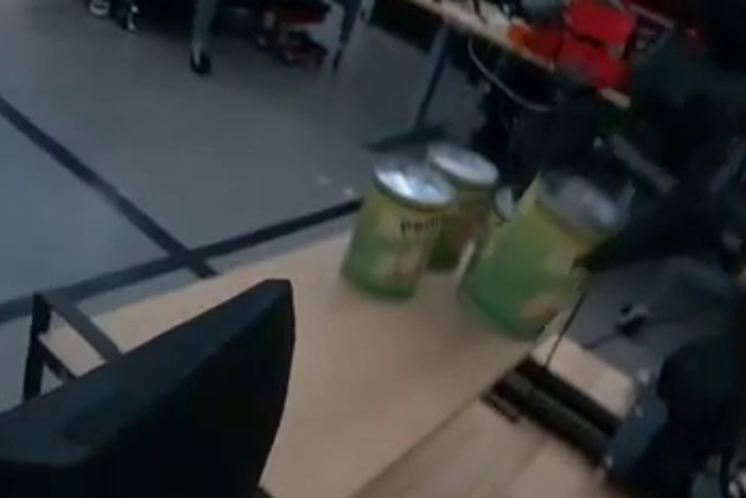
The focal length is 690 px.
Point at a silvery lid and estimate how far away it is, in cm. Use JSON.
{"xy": [405, 176], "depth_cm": 56.3}
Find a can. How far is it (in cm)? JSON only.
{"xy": [471, 174], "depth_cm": 61.2}
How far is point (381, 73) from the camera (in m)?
4.655
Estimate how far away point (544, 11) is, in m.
3.105
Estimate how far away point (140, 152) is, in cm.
269.3
